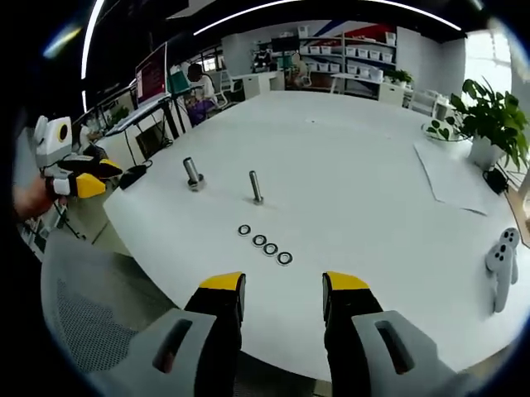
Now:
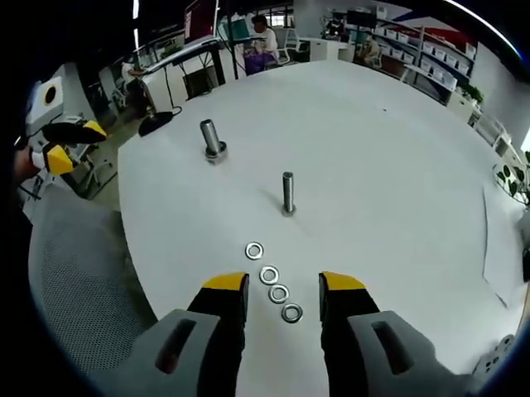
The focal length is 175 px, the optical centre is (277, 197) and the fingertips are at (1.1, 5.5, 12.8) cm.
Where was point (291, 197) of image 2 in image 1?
[258, 191]
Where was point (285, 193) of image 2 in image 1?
[254, 189]
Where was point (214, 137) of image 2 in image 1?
[194, 170]
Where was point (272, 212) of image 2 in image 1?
[247, 205]
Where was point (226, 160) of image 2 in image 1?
[206, 186]
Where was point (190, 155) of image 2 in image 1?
[175, 190]
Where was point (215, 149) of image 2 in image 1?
[196, 179]
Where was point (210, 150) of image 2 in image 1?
[192, 180]
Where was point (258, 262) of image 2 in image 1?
[248, 236]
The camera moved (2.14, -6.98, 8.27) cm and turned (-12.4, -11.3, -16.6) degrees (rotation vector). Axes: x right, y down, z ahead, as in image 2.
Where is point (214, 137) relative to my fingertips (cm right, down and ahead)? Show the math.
Match in image 1: (194, 170)
Lens distortion: too large to triangulate
Depth by eye ≈ 22.7 cm
Right of the camera ≈ -9.1 cm
Down from the camera ≈ -8.5 cm
Offset = (right, down, depth) - fingertips = (-9.1, -8.5, 22.7) - (1.1, 5.5, 12.8) = (-10.2, -14.0, 9.9) cm
Between the fingers? no
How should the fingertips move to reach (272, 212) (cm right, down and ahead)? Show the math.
Match in image 1: (247, 205)
Lens distortion: small
Without the rotation = (247, 205) rotated by (12.4, 11.3, 16.6) degrees = (286, 163)
Shift in y = 163 - 212 = -49 px
Pixels from centre = 163 - 197 = -34 px
Depth = (focal length * move down - pixels from centre * move ahead) / shift = (175 * (-6.98) - (-34) * 8.27) / (-49) = (-1221.5 - (-281.18)) / (-49) = -940.32 / (-49) = 19.2 cm
Right of the camera = (x - centre x) * depth / focal length = (272 - 277) * 19.2 / 175 = -0.5 cm
Down from the camera = (y - centre y) * depth / focal length = (212 - 197) * 19.2 / 175 = 1.6 cm
Offset = (right, down, depth) - fingertips = (-0.5, 1.6, 19.2) - (1.1, 5.5, 12.8) = (-1.6, -3.9, 6.4) cm
Between the fingers? no
